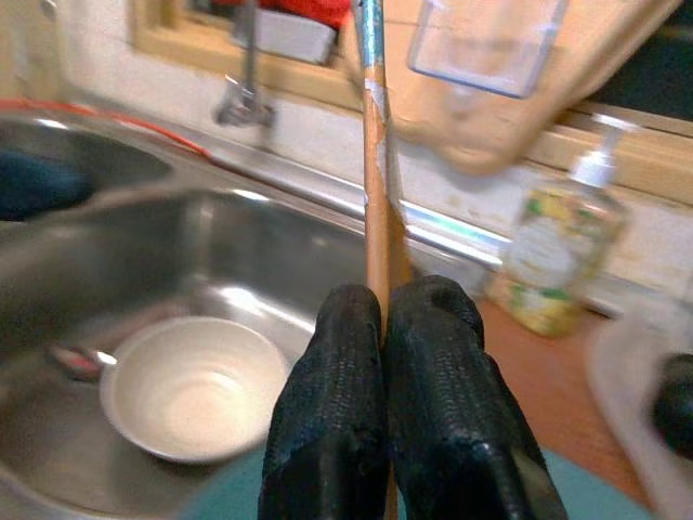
what's the real distance the spoon at pixel (75, 363) to the white bowl at pixel (195, 400)
a. 13.4 cm
b. 7.9 cm
Answer: a
Depth to the chopsticks at pixel (374, 164), please.
a. 10.3 cm
b. 19.8 cm
Answer: a
I need to know which is nearer the camera, the point at (482, 126) or the point at (180, 247).
a. the point at (482, 126)
b. the point at (180, 247)
Answer: a
How far from the chopsticks at pixel (374, 164) is the point at (605, 399)?
a. 102.8 cm
b. 27.6 cm
c. 53.2 cm
d. 14.3 cm
Answer: b
I'd like the distance from the camera to the point at (248, 301).
a. 26.8 cm
b. 57.1 cm
Answer: b
I want the depth gap: how far behind the point at (605, 399) is the spoon at pixel (75, 363)?
a. 15.6 cm
b. 11.0 cm
Answer: a
How far is the white bowl at pixel (195, 400) from where the picture was taken?
a. 23.0 cm
b. 42.9 cm
Answer: b
